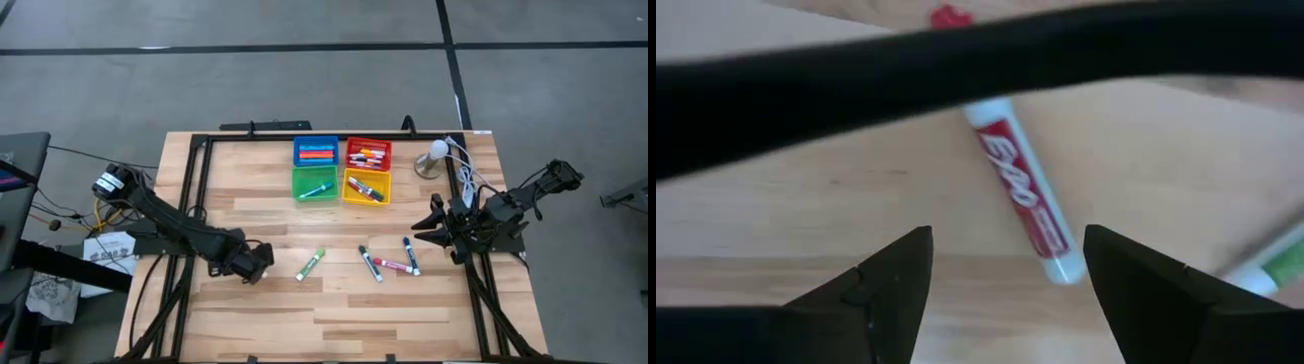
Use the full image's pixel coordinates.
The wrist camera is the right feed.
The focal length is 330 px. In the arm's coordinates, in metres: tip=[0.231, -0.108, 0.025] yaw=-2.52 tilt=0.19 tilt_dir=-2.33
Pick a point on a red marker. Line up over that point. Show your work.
Red marker: at (1022, 198)
Where the gripper would land: (988, 200)
Gap right in the picture ≈ 0.012 m
Gap up in the picture ≈ 0.003 m
Picture right, in the arm's axes = (cos(yaw), sin(yaw)) = (cos(-2.52), sin(-2.52)) = (-0.813, -0.582)
Picture up, in the arm's axes = (-sin(yaw), cos(yaw)) = (0.582, -0.813)
Move = gap right × picture right + gap up × picture up = 0.012 × (-0.813, -0.582) + 0.003 × (0.582, -0.813) = (-0.008, -0.009) m
Target = tip + move = (0.231, -0.108) + (-0.008, -0.009) = (0.223, -0.117) m
Length of the move = √((-0.008)² + (-0.009)²) = 0.012 m
Lined up before moving (within 0.02 m)? 0.012 < 0.02, so yes
